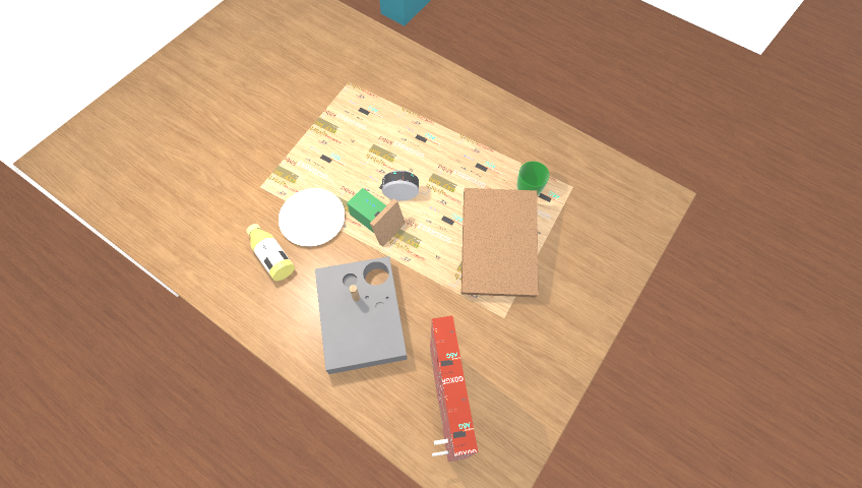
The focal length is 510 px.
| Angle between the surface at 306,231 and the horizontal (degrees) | 0 deg |
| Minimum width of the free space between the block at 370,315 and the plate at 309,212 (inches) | 2.7 inches |
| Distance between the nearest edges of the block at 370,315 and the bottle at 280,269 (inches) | 2.0 inches |
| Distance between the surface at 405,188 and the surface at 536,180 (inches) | 12.8 inches |
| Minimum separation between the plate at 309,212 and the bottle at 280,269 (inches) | 0.9 inches |
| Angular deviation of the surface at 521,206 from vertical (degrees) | 78 deg |
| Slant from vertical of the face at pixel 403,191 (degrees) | 0 deg |
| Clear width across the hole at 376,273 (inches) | 2.2 inches |
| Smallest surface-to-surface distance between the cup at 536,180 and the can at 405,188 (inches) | 9.1 inches |
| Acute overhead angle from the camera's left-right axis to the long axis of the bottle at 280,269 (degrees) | 52 deg |
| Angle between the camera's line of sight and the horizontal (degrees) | 65 deg |
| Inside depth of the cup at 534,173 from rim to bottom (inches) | 2.2 inches |
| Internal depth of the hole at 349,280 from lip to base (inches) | 0.5 inches |
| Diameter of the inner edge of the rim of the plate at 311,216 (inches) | 5.8 inches |
